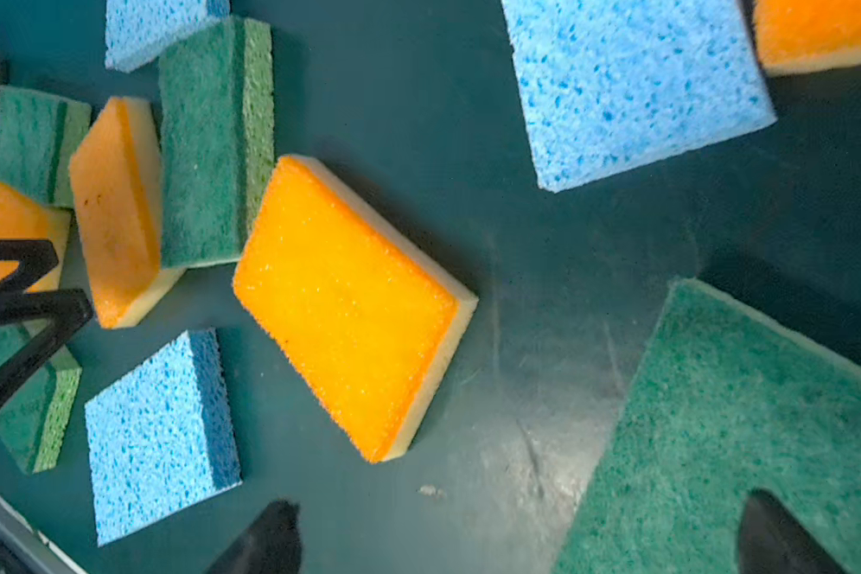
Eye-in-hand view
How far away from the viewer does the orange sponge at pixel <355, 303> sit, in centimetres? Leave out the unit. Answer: 23.6
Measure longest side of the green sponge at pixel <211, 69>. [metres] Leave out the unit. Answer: 0.114
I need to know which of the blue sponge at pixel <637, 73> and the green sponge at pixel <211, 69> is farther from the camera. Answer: green sponge
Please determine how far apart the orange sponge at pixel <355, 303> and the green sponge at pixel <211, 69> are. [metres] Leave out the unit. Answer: 0.151
